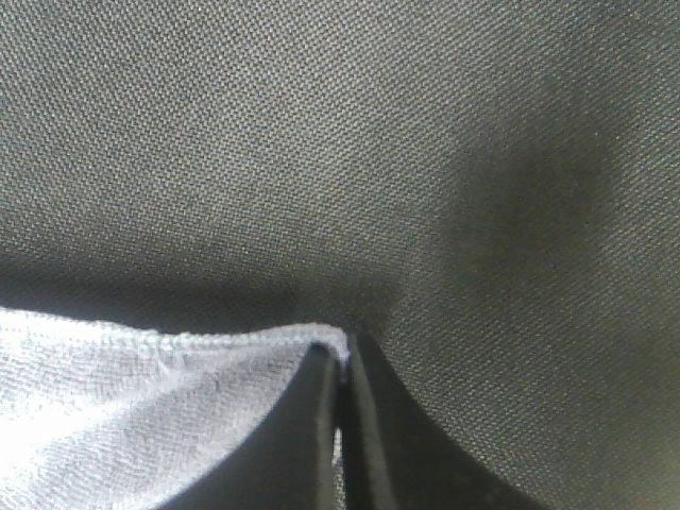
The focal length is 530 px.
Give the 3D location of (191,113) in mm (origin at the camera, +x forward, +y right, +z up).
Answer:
(146, -41, 34)

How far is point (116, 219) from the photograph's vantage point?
0.146 meters

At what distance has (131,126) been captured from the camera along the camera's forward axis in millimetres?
146

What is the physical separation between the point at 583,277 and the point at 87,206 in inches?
5.51

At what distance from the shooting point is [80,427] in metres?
0.143

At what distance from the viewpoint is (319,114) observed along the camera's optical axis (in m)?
0.148

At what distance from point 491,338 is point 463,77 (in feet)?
0.244

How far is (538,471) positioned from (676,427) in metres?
0.042

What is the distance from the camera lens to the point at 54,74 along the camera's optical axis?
144mm

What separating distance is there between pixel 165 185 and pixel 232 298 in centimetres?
3.6

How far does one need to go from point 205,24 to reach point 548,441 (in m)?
0.151

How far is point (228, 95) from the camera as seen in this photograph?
147mm

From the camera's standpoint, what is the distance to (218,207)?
148 mm

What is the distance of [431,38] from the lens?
0.488 feet

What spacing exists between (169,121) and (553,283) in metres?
0.117

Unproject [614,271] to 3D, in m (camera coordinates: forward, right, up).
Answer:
(0.153, 0.079, -0.010)

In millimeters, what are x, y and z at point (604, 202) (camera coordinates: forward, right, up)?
(153, 75, 10)

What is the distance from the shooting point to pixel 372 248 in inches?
5.89
